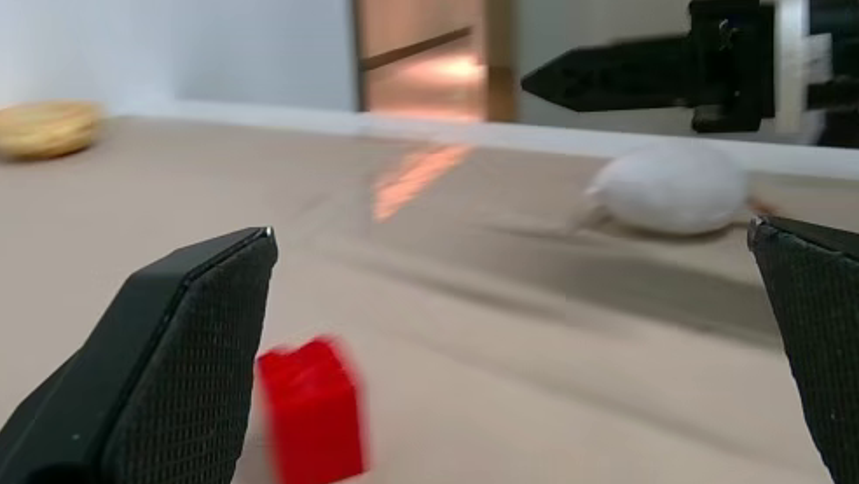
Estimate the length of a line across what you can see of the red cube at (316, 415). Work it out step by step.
Actual size: about 2.9 cm
Endpoints: (268, 422), (358, 410)
Size in pixels = sqrt((358 - 268)^2 + (422 - 410)^2) = 91 px
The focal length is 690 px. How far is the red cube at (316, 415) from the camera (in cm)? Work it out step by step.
Depth = focal length * actual size / size in pixels = 690 * 2.9 / 91 = 22.0 cm
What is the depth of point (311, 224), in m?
0.449
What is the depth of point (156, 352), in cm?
6.6
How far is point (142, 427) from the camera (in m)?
0.062
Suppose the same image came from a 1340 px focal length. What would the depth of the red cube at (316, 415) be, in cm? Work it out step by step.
Depth = focal length * actual size / size in pixels = 1340 * 2.9 / 91 = 42.7 cm
